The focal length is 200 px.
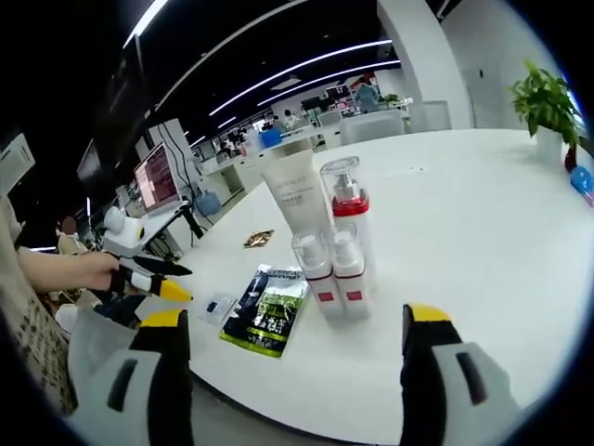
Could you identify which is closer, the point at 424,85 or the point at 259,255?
the point at 259,255

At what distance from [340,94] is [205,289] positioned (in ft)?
16.038

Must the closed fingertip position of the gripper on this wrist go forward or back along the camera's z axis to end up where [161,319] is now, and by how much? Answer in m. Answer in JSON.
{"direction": "back", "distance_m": 0.052}

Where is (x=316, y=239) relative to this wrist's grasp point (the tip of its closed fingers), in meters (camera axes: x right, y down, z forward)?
(0.007, -0.041, 0.045)

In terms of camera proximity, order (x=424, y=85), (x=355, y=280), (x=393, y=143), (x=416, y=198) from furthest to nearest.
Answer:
(x=424, y=85) > (x=393, y=143) > (x=416, y=198) > (x=355, y=280)

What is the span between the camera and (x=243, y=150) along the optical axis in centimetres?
293.0

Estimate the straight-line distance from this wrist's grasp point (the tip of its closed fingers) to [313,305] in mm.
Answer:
133

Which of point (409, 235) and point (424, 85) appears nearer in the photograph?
point (409, 235)

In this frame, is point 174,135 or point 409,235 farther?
point 174,135

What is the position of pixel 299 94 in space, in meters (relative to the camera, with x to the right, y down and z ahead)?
(0.122, -3.554, 4.586)

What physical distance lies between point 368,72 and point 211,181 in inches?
189.13

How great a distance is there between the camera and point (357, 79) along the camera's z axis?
399.0cm

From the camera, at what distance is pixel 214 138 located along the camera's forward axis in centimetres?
468.8

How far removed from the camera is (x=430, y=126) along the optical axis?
1.304 meters

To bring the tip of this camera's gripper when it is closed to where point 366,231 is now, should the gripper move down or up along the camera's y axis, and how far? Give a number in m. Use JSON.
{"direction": "up", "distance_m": 0.046}

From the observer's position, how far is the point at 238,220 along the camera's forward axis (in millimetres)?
631

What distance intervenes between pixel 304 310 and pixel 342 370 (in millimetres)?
102

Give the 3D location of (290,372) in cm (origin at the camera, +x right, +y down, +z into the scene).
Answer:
(-0.4, 16.7, 17.2)

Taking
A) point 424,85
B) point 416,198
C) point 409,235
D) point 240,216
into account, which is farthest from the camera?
point 424,85

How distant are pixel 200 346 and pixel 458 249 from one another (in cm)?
42.1

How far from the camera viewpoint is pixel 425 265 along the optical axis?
222mm

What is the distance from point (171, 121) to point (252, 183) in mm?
2694

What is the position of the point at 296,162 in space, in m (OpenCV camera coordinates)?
(0.002, -0.059, 0.186)

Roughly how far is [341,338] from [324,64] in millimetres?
5589

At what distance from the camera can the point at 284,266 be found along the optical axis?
1.127ft

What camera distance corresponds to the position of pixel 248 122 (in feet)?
15.810

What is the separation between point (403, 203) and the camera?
36.3 cm
